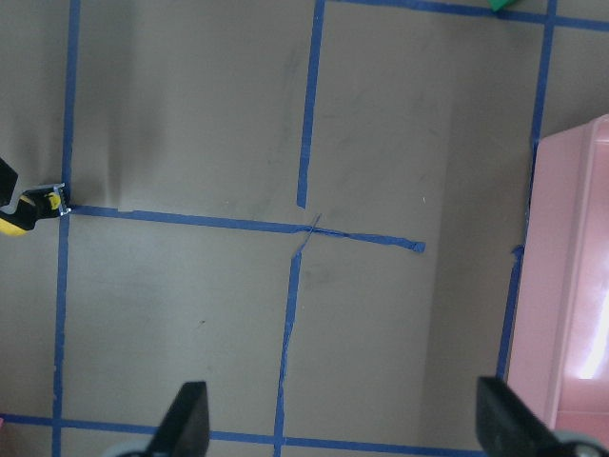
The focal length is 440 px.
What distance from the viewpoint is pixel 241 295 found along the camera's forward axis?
471 millimetres

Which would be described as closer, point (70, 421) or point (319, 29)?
point (319, 29)

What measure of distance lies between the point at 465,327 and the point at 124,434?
393 mm

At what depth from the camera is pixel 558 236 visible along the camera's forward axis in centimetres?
40.6

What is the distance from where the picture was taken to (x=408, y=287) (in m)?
0.474

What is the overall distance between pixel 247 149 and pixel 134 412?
31.2 centimetres

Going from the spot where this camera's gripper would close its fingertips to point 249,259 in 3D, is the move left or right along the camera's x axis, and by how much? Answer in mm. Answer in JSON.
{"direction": "left", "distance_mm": 71}

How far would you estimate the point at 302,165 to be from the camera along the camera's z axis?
17.96 inches

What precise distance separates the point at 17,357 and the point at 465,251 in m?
0.495

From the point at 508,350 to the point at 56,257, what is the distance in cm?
49.5

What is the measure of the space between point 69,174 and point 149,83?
0.125 metres

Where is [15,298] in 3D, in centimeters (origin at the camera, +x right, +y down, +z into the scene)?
(-30.8, 7.3, 46.7)

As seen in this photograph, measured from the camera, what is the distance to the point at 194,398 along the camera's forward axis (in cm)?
13.2

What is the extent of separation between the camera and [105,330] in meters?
0.472

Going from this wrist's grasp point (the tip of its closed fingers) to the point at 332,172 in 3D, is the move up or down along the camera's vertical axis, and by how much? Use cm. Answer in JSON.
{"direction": "up", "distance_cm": 11.7}

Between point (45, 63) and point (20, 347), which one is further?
point (20, 347)

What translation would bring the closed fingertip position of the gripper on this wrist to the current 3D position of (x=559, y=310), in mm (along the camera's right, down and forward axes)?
(214, 14, 233)

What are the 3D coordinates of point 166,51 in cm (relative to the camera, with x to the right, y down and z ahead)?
(-13.9, -17.8, 44.0)

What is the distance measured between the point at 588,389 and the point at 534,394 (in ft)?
0.388

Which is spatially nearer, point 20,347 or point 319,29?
point 319,29

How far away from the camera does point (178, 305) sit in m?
0.471

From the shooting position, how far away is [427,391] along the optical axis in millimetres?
487

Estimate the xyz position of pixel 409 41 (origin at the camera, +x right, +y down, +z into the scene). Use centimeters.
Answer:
(10.5, -19.0, 44.4)

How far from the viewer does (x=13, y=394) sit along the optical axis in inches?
18.84

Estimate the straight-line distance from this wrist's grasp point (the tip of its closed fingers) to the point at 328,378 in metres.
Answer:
0.340
